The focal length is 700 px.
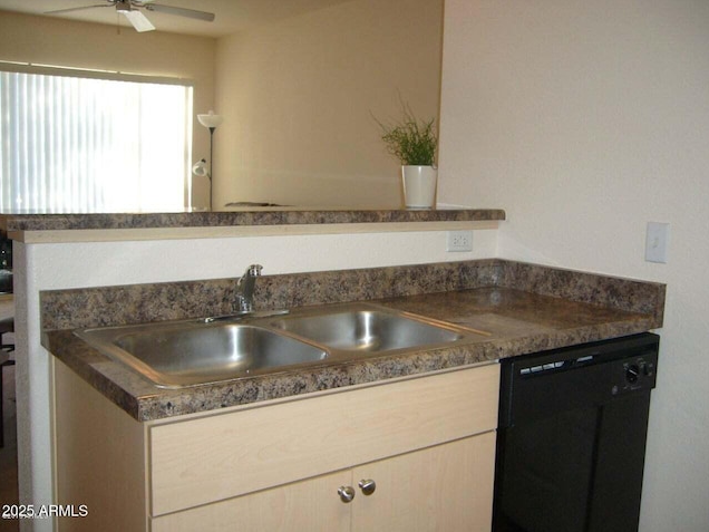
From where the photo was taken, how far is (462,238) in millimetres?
2302

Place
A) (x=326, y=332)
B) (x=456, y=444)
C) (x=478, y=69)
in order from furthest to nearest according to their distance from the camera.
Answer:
(x=478, y=69) → (x=326, y=332) → (x=456, y=444)

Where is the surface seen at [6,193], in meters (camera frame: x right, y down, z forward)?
(-3.43, -0.71, 6.95)

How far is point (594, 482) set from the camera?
5.98ft

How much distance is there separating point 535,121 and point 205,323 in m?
1.19

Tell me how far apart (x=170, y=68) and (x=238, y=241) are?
6.46 metres

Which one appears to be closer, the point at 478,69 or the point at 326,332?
the point at 326,332

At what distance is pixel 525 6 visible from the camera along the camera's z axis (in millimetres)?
2185

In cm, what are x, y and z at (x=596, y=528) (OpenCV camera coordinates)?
(64, 69, 185)

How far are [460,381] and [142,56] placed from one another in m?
6.96

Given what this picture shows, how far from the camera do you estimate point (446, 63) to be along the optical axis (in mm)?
2471

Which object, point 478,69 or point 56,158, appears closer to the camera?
point 478,69

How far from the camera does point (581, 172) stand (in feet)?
6.76

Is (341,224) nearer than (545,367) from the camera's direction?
No

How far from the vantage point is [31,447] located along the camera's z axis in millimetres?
1600

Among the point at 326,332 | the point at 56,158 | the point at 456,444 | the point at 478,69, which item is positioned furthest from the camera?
the point at 56,158

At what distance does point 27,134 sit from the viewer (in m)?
7.04

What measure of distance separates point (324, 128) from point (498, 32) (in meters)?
3.84

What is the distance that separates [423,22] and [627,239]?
3.39 m

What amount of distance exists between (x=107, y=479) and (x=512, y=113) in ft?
5.28

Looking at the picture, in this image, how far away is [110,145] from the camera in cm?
754

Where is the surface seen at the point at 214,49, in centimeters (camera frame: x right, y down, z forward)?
(-158, -244, 795)

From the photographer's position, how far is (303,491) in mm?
1318
